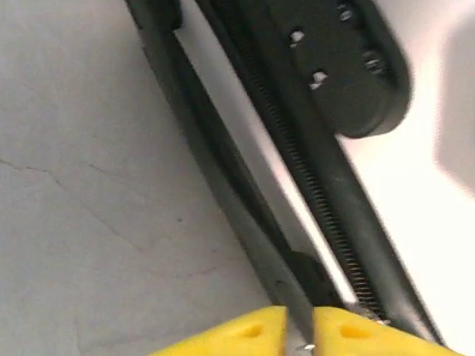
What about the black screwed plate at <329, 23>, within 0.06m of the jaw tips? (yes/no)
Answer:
No.
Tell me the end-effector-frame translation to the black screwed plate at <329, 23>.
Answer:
Right 0.009m, up 0.046m, forward 0.076m.
